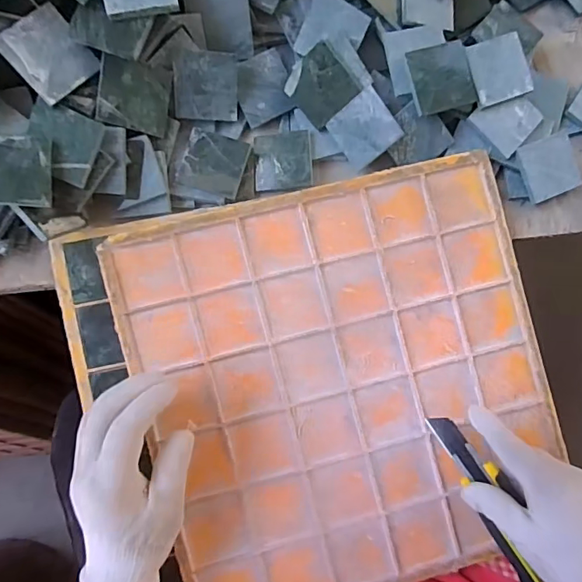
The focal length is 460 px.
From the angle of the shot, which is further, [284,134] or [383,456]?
[284,134]

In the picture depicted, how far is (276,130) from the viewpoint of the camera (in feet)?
1.394

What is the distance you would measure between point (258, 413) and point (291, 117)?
0.257 metres

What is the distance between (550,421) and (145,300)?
346mm

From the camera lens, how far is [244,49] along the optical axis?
41.2 cm

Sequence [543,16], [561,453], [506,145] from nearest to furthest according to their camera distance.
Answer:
[561,453], [506,145], [543,16]

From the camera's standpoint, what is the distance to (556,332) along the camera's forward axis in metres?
0.917

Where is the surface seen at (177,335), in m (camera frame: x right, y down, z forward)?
(-0.089, 0.038, 0.383)

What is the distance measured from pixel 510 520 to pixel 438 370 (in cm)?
12.3

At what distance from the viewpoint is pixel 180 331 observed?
38.3cm

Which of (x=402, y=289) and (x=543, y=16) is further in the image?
(x=543, y=16)

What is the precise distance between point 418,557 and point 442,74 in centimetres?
38.9

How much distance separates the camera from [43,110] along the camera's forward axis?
371 mm

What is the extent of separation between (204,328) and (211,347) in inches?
0.64

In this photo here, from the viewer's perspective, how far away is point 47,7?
0.359m

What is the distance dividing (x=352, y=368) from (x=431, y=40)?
0.884 ft

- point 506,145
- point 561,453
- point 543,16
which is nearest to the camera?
point 561,453

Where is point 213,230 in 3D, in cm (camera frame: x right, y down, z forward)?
(-6.0, -4.6, 39.1)

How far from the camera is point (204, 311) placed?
1.260ft

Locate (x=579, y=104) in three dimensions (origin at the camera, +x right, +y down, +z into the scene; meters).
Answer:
(0.257, -0.163, 0.405)

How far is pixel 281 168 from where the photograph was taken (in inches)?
16.16

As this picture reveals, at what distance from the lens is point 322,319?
0.377m
